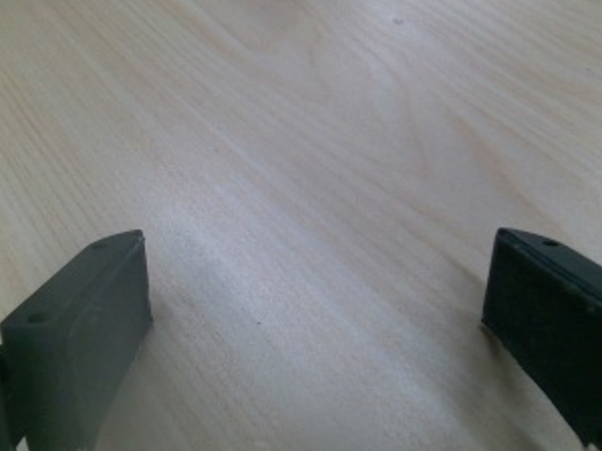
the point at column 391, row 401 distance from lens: 9.5 cm
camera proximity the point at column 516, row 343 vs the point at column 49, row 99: The point at column 516, row 343
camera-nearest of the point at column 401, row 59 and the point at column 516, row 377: The point at column 516, row 377
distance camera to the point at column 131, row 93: 13.7 cm
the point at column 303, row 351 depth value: 9.9 cm
